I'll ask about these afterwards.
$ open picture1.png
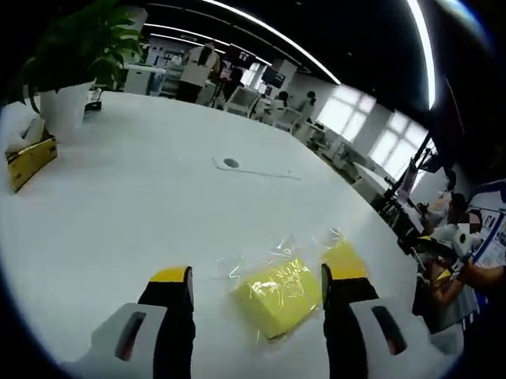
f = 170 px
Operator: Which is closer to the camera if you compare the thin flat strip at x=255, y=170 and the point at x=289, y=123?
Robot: The thin flat strip at x=255, y=170.
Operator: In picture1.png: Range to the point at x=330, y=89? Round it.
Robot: 15 ft.
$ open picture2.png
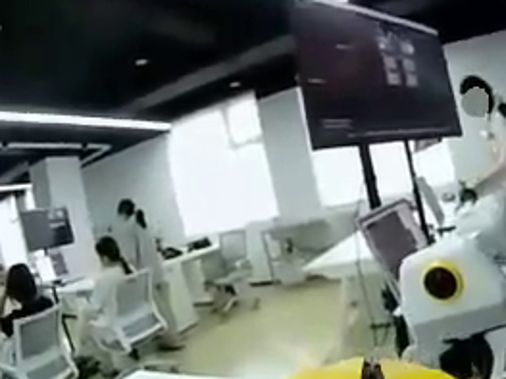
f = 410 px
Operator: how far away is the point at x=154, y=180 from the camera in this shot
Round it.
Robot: 20 ft.
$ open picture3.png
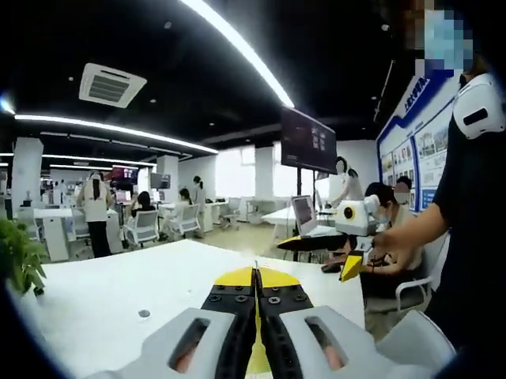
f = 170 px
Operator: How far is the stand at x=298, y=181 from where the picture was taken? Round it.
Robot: 4 ft.
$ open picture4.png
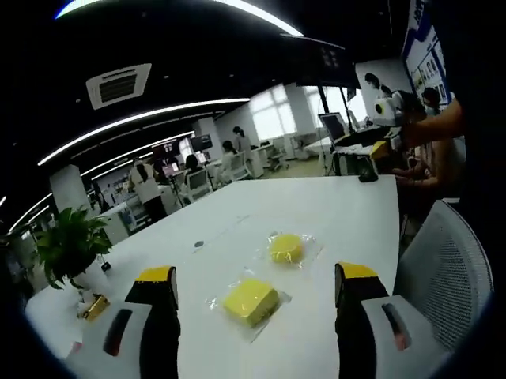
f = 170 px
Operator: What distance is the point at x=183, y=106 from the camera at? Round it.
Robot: 13 ft.
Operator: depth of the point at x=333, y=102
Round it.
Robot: 13 ft.
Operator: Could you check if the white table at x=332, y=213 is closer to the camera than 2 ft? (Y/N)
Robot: Y.
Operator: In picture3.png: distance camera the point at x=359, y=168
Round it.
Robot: 13 ft.
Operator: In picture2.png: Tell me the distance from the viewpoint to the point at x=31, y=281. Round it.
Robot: 7 ft.
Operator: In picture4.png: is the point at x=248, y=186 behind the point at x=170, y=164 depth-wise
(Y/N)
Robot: N.
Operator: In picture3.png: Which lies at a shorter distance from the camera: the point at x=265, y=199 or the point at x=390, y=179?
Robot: The point at x=390, y=179.
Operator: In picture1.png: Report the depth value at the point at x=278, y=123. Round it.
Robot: 9 ft.
